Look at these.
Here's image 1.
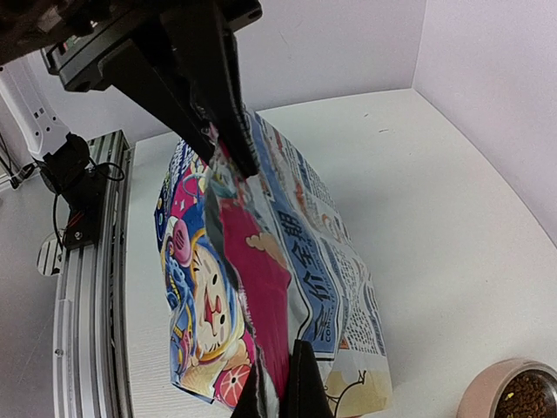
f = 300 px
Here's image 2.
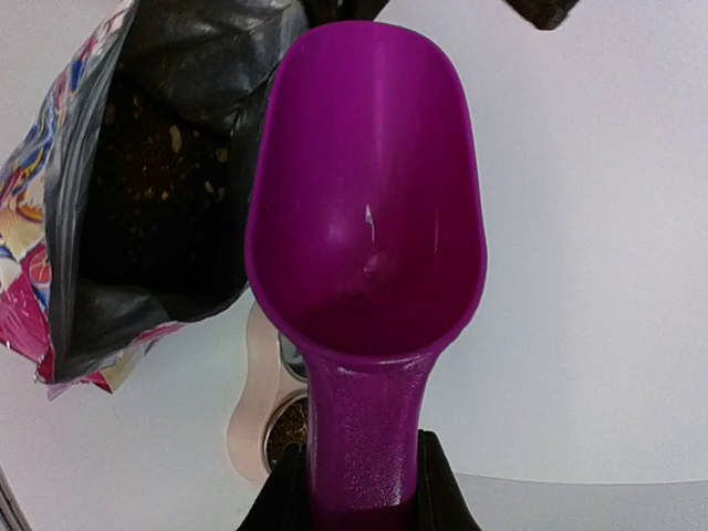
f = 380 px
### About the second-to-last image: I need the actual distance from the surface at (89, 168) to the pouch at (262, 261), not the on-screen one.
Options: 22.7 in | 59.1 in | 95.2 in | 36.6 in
22.7 in

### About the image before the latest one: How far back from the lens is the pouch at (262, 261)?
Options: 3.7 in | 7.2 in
3.7 in

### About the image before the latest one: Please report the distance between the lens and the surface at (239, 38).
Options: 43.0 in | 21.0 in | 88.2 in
21.0 in

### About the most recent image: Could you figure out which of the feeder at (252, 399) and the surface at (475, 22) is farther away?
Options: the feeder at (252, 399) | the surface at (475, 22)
the surface at (475, 22)

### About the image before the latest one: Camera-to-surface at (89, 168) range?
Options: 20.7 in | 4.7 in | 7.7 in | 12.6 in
20.7 in

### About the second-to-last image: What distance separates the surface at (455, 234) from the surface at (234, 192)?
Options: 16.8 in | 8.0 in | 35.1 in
16.8 in

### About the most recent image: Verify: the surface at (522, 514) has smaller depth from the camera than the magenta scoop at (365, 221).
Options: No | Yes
No

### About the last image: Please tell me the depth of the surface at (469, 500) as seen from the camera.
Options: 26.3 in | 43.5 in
26.3 in

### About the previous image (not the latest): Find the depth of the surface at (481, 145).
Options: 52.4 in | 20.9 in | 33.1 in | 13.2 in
20.9 in

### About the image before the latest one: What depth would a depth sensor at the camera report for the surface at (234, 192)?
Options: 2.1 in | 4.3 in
4.3 in

